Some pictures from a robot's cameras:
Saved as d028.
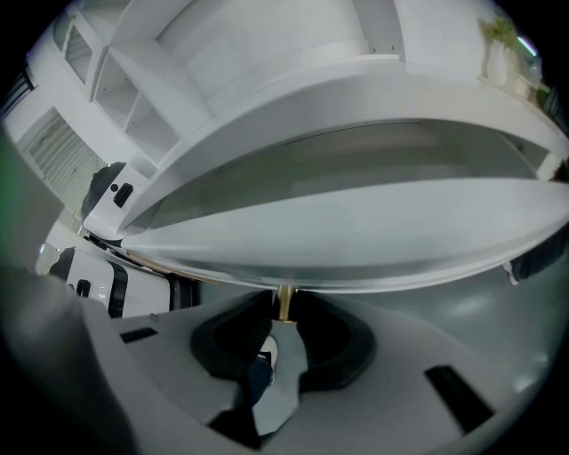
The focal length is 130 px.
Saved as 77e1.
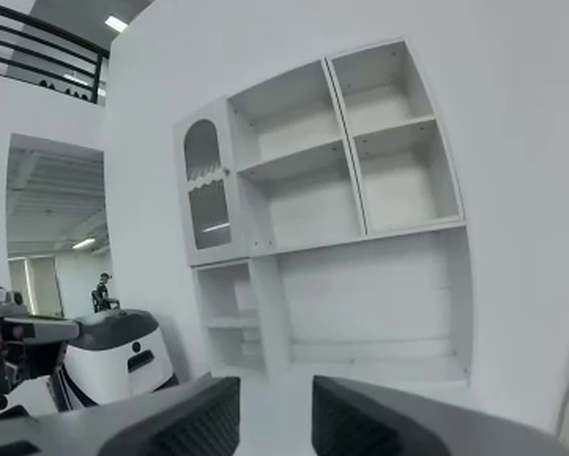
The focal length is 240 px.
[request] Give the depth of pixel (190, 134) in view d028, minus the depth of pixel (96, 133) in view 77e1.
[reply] -1.259 metres
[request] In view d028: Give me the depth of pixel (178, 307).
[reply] ~0.755 metres
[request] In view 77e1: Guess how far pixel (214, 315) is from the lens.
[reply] ~0.950 metres
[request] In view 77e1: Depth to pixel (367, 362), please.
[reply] ~0.825 metres
